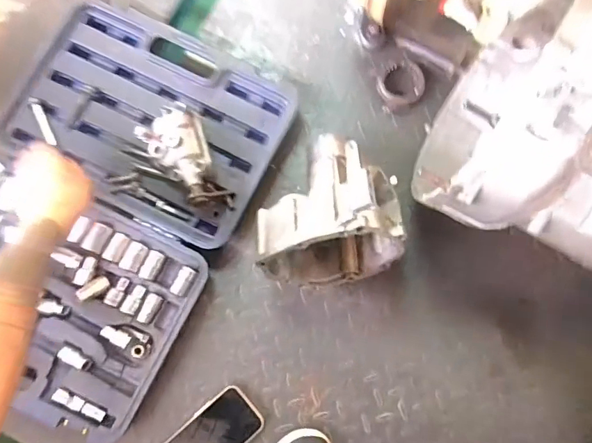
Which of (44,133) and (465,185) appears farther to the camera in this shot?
(44,133)

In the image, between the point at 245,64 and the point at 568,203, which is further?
the point at 245,64

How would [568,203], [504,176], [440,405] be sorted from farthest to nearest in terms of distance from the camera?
[440,405] → [568,203] → [504,176]

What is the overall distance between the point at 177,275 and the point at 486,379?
452 mm

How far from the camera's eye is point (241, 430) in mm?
628

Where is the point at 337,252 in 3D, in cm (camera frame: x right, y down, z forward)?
(5.9, 4.3, 63.8)

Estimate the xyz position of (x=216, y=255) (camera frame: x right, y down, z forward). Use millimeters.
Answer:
(-115, 49, 678)

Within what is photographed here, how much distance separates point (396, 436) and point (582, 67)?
0.510m

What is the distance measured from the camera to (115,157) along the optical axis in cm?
69.9

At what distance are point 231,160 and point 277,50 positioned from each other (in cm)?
20.0

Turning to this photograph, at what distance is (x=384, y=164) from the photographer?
695 millimetres

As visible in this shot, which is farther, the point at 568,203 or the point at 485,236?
the point at 485,236

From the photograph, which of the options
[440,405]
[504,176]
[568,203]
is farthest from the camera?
[440,405]

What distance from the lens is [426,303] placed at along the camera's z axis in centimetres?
66.1

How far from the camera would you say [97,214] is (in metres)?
0.656

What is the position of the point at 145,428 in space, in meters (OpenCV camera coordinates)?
(-0.205, 0.286, 0.645)

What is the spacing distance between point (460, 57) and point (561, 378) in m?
0.492

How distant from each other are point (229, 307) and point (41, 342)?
244 millimetres

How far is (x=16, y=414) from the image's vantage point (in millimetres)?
601

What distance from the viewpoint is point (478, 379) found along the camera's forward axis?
626 millimetres

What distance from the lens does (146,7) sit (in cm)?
74.6

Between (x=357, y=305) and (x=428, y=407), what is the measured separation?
6.75 inches

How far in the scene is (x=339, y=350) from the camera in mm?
653
